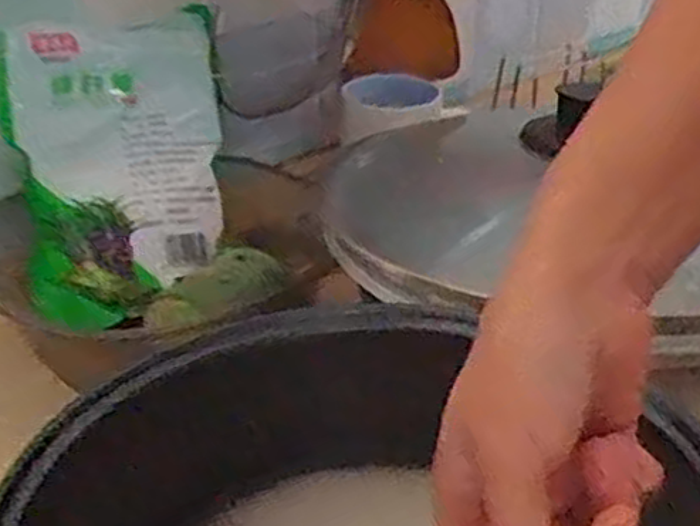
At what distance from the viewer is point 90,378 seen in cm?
54.4

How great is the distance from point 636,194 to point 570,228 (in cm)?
2.3

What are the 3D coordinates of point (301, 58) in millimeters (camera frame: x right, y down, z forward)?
(-34, -145, 657)

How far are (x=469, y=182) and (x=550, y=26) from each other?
18.91 inches

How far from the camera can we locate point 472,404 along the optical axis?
277 mm

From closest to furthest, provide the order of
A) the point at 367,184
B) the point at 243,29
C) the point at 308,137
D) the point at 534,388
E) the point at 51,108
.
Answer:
the point at 534,388 → the point at 367,184 → the point at 51,108 → the point at 243,29 → the point at 308,137

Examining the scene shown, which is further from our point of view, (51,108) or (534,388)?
(51,108)

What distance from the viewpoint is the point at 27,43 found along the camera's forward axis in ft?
1.903

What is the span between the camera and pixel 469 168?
1.840ft

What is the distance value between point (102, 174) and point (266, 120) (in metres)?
0.154

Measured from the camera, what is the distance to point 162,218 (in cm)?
60.0

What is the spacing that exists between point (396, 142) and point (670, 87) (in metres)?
0.288

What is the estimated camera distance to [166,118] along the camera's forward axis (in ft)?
2.043

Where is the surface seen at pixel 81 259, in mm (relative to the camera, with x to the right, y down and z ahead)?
(-167, -2, 577)

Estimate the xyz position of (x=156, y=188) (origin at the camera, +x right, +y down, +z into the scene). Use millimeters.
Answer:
(-126, -49, 603)

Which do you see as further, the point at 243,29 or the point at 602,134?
the point at 243,29

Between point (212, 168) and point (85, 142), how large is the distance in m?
0.083

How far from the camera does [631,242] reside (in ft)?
0.909

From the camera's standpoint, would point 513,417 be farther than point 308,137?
No

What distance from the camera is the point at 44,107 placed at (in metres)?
0.588

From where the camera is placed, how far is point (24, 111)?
0.581 metres

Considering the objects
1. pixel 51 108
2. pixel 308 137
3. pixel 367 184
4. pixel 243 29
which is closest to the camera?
pixel 367 184

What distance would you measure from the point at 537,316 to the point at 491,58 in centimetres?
70.3
